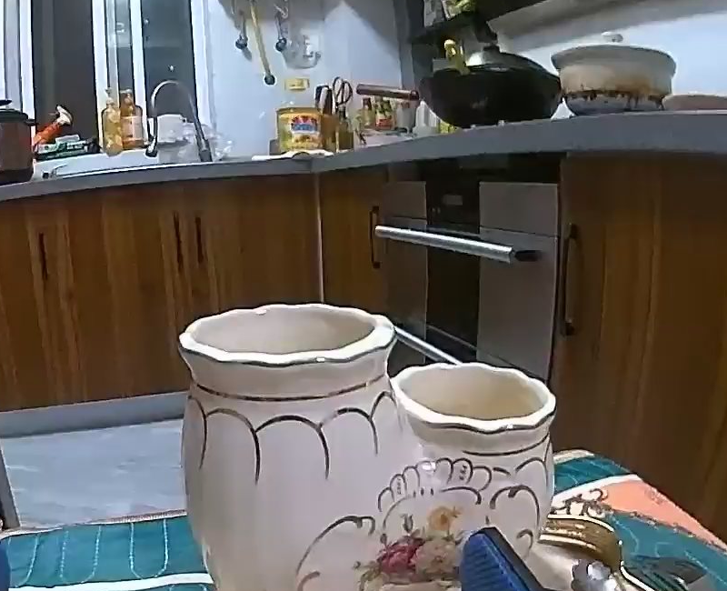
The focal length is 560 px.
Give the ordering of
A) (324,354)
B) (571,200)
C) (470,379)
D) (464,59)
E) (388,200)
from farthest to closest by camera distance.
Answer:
(388,200) > (464,59) > (571,200) > (470,379) > (324,354)

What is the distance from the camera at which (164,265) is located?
1.57 m

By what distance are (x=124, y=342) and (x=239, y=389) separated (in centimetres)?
152.5

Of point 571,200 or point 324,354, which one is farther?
point 571,200

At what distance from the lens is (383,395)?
20.8 cm

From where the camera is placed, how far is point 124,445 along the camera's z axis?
145.8cm

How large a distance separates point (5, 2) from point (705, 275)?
7.450 feet

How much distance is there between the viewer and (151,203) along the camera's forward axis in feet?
5.00

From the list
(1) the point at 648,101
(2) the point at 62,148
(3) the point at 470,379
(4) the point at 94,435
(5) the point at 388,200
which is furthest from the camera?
(2) the point at 62,148

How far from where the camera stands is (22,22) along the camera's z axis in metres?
1.82

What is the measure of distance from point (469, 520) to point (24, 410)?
166.6 cm

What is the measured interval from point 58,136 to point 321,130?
103.9 cm

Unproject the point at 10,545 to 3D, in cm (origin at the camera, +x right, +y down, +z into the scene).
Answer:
(-19.1, 13.6, 23.9)

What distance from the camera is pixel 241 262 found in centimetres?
165.6

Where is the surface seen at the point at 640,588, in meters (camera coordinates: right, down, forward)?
(0.157, 0.143, 0.242)

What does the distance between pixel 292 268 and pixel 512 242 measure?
97.2cm

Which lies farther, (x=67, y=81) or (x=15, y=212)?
(x=67, y=81)

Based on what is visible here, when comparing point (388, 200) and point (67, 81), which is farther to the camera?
point (67, 81)

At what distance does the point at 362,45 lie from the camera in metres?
2.01

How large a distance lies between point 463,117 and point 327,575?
4.064ft

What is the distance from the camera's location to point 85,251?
1.47m

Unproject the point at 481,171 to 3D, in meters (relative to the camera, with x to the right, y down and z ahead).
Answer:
(0.207, -0.214, 0.932)

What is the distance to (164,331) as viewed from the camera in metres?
1.59
